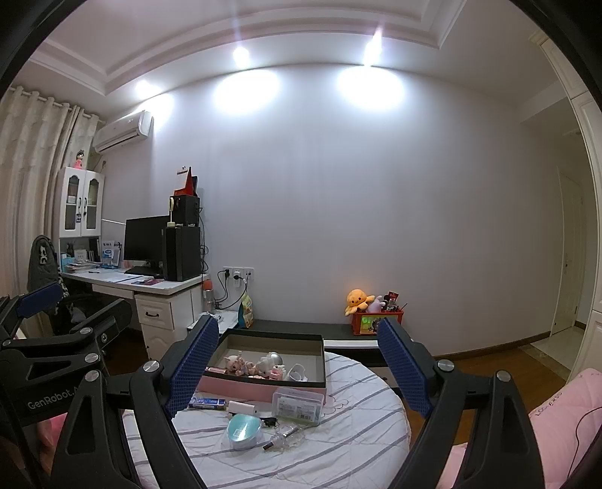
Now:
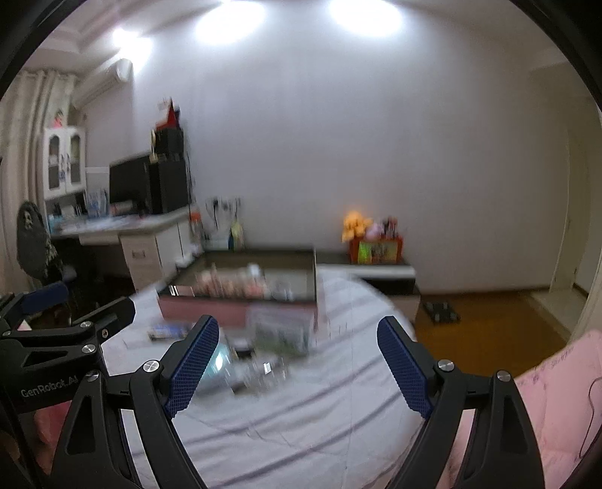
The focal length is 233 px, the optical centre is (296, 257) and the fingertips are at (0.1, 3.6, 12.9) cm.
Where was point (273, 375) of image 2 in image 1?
[293, 438]
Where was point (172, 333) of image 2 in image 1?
[207, 403]
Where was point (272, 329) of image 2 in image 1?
[292, 406]
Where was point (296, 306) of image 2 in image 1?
[310, 388]
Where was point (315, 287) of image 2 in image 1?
[323, 370]
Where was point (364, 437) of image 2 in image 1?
[359, 479]
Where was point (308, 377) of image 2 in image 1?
[319, 438]
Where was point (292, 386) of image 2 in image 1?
[308, 445]
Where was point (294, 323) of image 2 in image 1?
[309, 401]
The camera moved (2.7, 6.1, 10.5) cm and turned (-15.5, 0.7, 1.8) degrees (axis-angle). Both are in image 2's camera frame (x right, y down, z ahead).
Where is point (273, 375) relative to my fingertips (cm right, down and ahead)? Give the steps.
Match in image 1: (293, 438)
Lens distortion: too large to triangulate
Depth by eye ≈ 25.5 cm
Right of the camera ≈ -2.7 cm
Down from the camera ≈ 14.3 cm
Offset = (right, down, depth) - fingertips = (-2.7, 14.3, 25.5) - (0.1, 3.6, 12.9) = (-2.8, 10.7, 12.6) cm
Between the fingers? no
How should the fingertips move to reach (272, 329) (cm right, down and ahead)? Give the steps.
Match in image 1: (292, 406)
Lens distortion: too large to triangulate
Depth by eye ≈ 28.5 cm
Right of the camera ≈ -3.1 cm
Down from the camera ≈ 9.1 cm
Offset = (right, down, depth) - fingertips = (-3.1, 9.1, 28.5) - (0.1, 3.6, 12.9) = (-3.2, 5.5, 15.6) cm
Between the fingers? no
